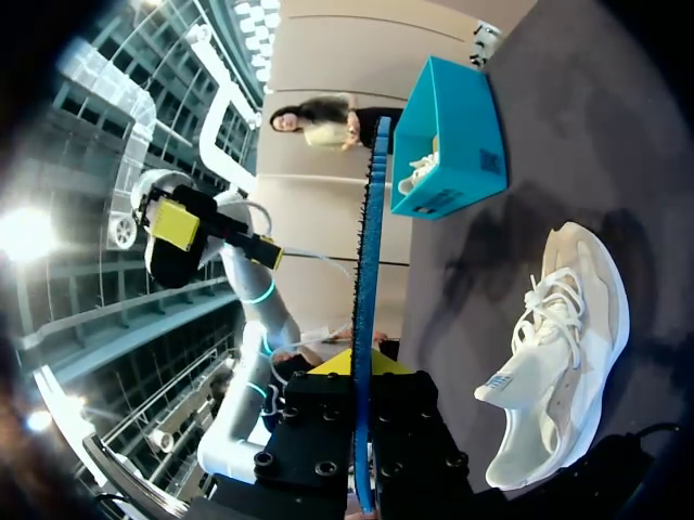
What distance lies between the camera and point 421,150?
26.72 inches

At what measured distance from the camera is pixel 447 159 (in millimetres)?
310

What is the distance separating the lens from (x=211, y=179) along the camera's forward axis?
455.1cm

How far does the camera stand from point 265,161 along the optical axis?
1732 mm

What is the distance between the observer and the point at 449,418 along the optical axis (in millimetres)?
421

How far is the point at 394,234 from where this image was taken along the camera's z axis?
1.675 m

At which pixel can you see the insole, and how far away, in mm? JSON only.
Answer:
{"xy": [365, 270], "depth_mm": 82}

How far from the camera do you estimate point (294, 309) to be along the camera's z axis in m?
1.783

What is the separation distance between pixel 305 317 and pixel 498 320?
167.9 cm

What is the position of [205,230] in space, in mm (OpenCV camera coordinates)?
(-166, -39, 199)

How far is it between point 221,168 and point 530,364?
5459mm

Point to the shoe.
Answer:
(565,347)

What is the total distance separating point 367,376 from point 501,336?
0.343m

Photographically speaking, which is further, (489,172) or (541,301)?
(489,172)

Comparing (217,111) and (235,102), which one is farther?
(235,102)

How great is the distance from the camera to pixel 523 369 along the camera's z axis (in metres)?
0.127

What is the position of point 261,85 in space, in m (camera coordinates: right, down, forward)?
(-2.325, -4.230, 3.659)

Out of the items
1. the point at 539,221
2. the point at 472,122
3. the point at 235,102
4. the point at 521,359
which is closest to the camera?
the point at 521,359

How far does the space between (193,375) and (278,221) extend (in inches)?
229.41
